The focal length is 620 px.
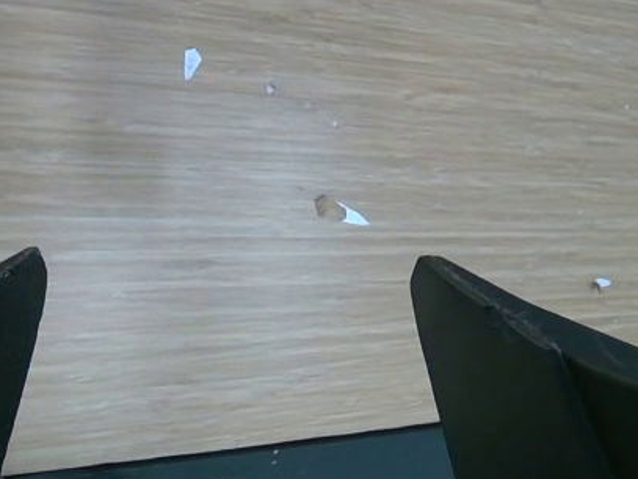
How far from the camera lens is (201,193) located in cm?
33.1

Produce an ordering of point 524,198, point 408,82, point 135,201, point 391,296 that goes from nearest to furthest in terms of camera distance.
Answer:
point 135,201 → point 408,82 → point 391,296 → point 524,198

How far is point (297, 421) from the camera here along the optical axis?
0.389 metres

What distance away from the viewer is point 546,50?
0.416m

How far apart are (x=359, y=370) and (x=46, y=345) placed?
0.192 meters

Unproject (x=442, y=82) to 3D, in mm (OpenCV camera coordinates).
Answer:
(76, -98, 385)

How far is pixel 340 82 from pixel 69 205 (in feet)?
0.546

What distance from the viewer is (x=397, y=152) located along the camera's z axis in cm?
38.1

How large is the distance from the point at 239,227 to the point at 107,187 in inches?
3.03

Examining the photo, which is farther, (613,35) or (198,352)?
(613,35)

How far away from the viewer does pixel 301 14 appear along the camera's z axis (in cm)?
33.5

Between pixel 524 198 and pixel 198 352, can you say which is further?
pixel 524 198

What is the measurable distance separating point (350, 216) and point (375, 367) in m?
0.101

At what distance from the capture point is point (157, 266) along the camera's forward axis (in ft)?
1.077

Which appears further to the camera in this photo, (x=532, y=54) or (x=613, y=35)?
(x=613, y=35)

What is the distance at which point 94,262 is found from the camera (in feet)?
1.024

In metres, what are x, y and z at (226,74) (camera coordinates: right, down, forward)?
(-0.050, -0.089, 0.323)

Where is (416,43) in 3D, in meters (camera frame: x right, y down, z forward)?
(0.058, -0.119, 0.371)

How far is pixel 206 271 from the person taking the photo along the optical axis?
0.342 metres

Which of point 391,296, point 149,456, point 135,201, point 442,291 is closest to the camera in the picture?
point 442,291

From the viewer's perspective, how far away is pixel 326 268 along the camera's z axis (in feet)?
1.233

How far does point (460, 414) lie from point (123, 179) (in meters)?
0.234

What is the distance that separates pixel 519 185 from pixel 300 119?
0.169 meters
